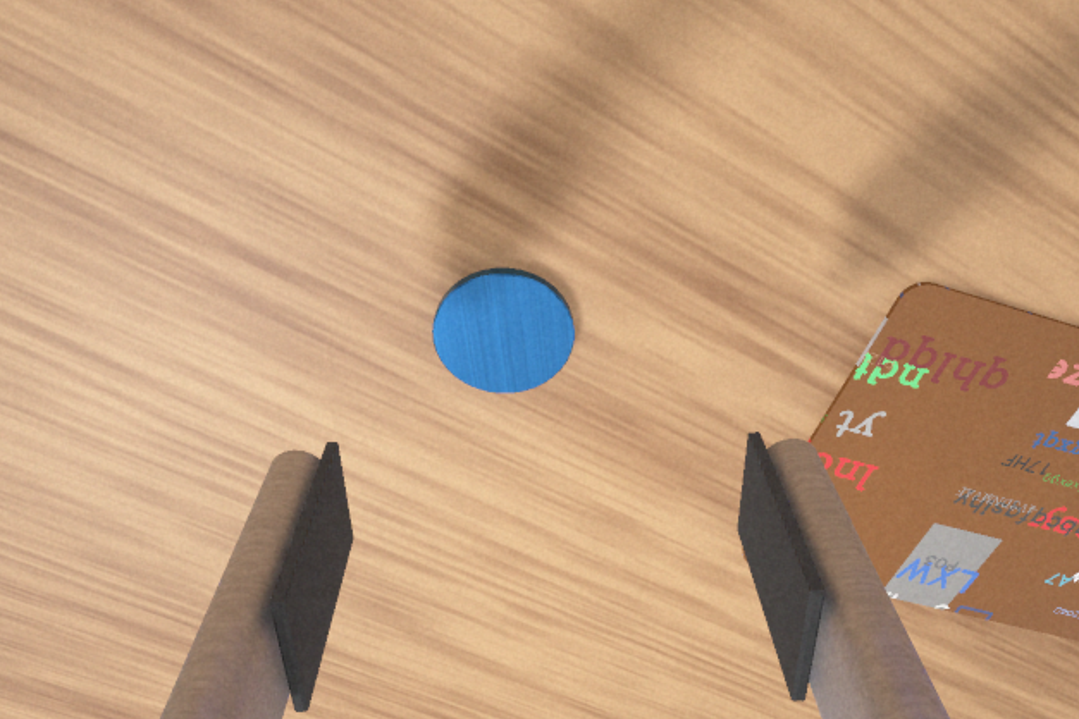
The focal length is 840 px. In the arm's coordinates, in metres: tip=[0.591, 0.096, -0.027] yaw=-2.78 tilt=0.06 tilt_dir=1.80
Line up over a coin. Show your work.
Coin: at (503, 331)
Where the gripper would land: (542, 359)
Gap right in the picture ≈ -0.005 m
Gap up in the picture ≈ 0.005 m
Picture right, in the arm's axes = (cos(yaw), sin(yaw)) = (cos(-2.78), sin(-2.78)) = (-0.935, -0.354)
Picture up, in the arm's axes = (-sin(yaw), cos(yaw)) = (0.354, -0.935)
Move = gap right · picture right + gap up · picture up = -0.005 · (-0.935, -0.354) + 0.005 · (0.354, -0.935) = (0.006, -0.003) m
Goal = tip + move = (0.591, 0.096) + (0.006, -0.003) = (0.597, 0.093) m
Length of the move = √(0.006² + (-0.003)²) = 0.007 m
Already lined up (within 0.02 m)? 0.007 < 0.02, so yes
